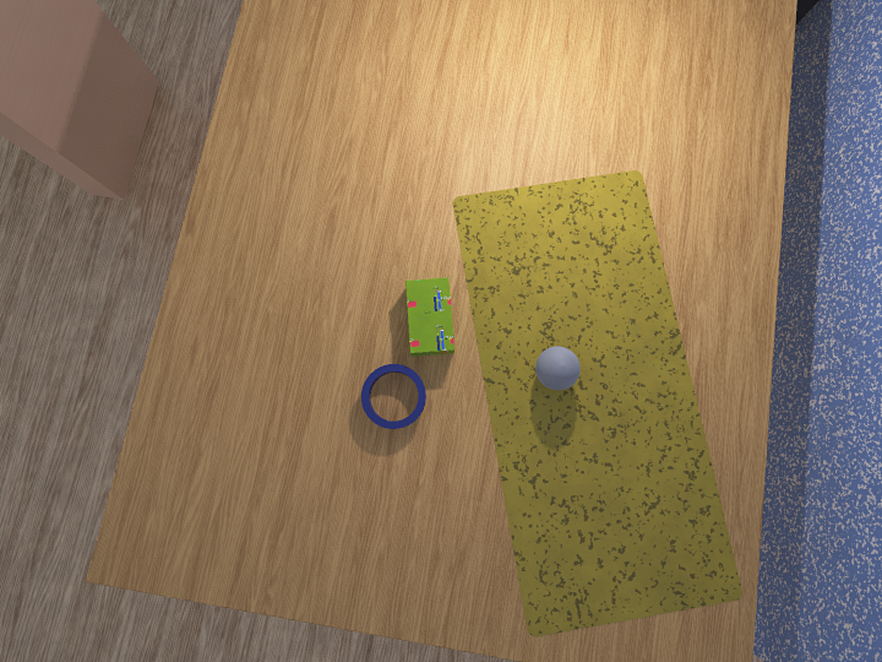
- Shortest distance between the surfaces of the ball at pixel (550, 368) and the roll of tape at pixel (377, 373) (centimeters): 17.1
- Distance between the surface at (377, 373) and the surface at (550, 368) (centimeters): 26.0
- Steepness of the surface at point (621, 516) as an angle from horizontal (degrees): 0
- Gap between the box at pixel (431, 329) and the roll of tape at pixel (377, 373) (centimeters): 1.9
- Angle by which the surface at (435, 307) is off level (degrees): 0
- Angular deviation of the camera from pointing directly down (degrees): 10
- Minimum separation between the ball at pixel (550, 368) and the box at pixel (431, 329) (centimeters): 12.6
